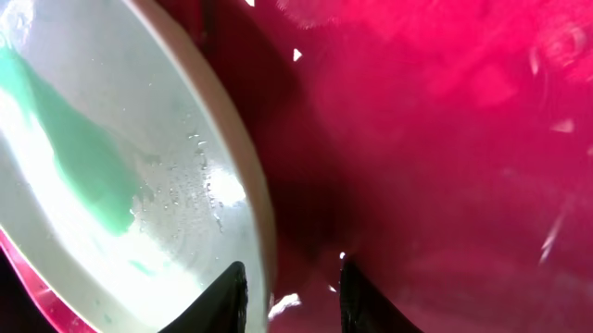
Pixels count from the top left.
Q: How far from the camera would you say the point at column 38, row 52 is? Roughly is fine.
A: ~11cm
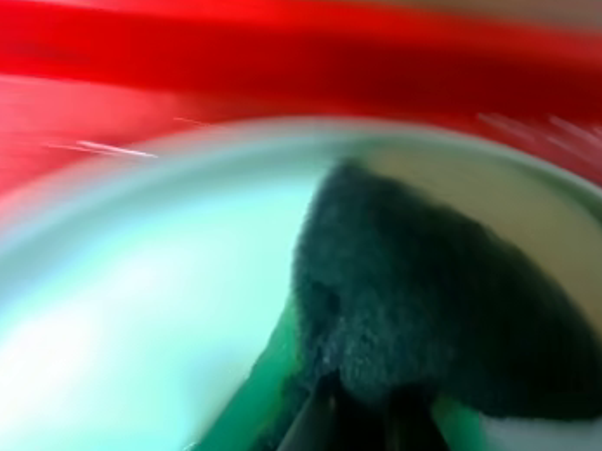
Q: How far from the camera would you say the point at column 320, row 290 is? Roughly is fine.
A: ~10cm
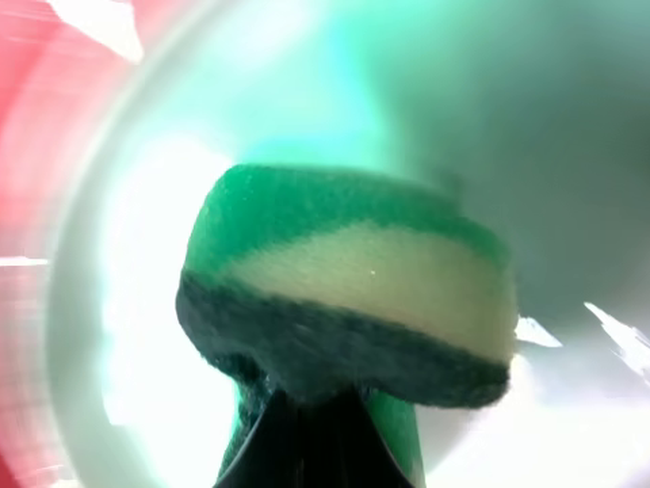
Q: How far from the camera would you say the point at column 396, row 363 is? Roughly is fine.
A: ~9cm
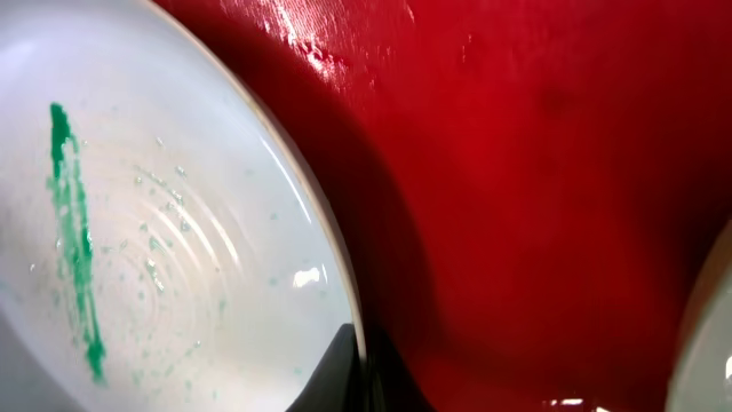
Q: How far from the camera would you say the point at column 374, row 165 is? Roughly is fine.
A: ~8cm
